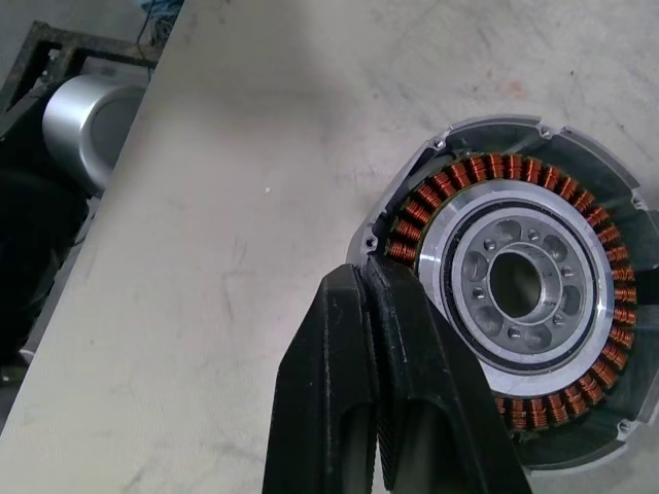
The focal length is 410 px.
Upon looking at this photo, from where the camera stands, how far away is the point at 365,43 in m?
0.172

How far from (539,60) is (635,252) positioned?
10.1 centimetres

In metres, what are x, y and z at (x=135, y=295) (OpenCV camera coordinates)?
(-0.067, 0.018, 0.144)

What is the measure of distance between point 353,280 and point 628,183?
92 millimetres

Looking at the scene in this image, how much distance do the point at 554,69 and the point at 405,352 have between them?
169mm

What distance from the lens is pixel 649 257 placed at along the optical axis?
11.4 cm

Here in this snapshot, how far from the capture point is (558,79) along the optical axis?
172 mm

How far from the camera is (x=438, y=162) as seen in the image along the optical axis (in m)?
0.117

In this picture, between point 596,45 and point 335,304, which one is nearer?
point 335,304

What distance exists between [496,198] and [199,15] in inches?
5.88

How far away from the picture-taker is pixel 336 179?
0.155m

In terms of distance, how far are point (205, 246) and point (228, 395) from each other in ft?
0.172

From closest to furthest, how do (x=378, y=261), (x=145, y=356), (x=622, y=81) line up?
1. (x=378, y=261)
2. (x=145, y=356)
3. (x=622, y=81)

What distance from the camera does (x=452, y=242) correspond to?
0.345ft

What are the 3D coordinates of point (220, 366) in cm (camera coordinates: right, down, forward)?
(-3.5, 4.0, 13.6)

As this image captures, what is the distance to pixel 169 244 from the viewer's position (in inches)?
5.85

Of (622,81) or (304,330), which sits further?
(622,81)

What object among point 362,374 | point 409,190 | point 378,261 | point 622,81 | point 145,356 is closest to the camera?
point 362,374

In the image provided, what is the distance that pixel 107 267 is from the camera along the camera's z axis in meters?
0.148

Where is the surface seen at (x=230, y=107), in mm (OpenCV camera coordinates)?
(-38, -56, 163)

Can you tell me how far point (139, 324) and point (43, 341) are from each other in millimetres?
35

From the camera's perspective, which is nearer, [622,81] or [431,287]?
[431,287]

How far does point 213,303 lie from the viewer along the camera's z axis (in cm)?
14.2
